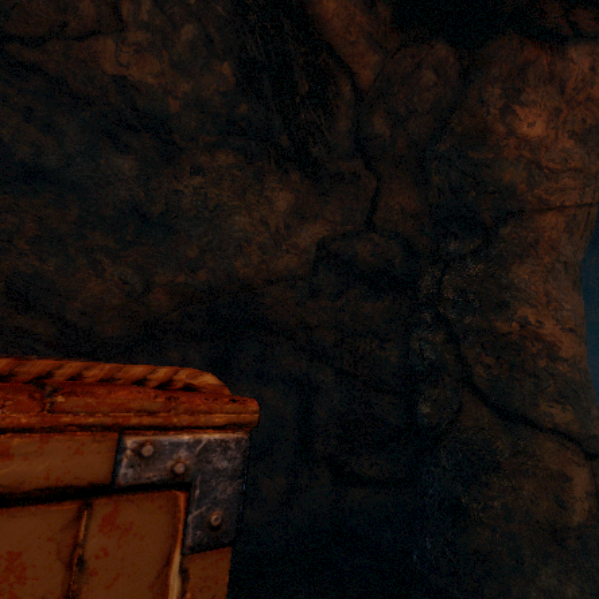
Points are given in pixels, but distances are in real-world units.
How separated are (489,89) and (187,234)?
10.6 ft

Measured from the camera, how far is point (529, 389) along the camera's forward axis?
3.70 m

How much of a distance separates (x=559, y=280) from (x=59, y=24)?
4.84 meters

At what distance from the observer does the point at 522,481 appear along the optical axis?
3.48 metres

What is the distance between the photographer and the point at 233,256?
4424 millimetres

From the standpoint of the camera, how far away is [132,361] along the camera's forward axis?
4311mm

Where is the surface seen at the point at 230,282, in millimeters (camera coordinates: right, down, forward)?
(-649, -176, 4355)

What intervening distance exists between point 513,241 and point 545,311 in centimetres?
75

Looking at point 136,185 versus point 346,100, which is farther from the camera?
point 136,185

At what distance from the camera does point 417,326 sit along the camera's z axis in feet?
15.1

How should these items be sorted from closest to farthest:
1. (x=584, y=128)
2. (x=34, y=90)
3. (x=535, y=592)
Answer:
(x=535, y=592) < (x=584, y=128) < (x=34, y=90)

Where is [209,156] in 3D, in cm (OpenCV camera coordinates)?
(-90, -147, 455)

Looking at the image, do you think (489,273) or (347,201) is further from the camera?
(347,201)

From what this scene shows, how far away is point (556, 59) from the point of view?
366cm

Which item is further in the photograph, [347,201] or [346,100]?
[347,201]

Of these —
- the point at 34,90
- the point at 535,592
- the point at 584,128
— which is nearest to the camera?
the point at 535,592

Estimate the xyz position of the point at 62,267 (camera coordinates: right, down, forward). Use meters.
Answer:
(-1.98, -0.28, 3.93)

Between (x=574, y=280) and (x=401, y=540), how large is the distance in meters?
3.09

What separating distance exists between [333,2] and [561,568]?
5.14 meters

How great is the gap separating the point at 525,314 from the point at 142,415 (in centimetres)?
370

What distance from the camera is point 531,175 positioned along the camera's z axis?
3.86 metres

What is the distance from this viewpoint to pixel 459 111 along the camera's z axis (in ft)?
13.8

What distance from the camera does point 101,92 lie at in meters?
4.12
